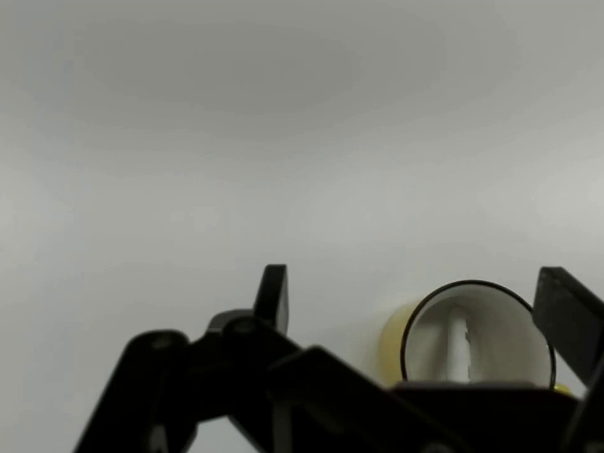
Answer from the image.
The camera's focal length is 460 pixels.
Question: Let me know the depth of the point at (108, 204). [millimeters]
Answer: 367 mm, roughly.

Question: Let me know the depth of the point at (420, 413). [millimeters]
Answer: 78 mm, roughly.

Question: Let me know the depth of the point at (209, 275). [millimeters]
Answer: 359 mm, roughly.

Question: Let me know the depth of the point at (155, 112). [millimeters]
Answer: 384 mm, roughly.

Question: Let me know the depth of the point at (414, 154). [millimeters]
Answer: 388 mm, roughly.

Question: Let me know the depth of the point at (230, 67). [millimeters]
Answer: 396 mm, roughly.

